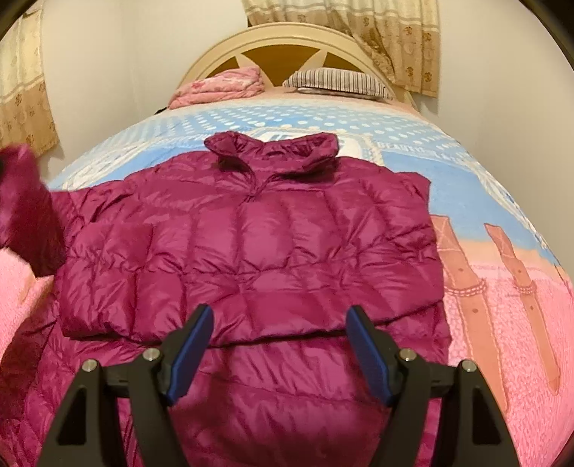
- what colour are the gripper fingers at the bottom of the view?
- black and dark grey
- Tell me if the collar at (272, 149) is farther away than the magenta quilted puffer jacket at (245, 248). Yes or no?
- yes
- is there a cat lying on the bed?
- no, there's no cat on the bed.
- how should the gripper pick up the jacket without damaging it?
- pinch the fabric gently and lift slowly
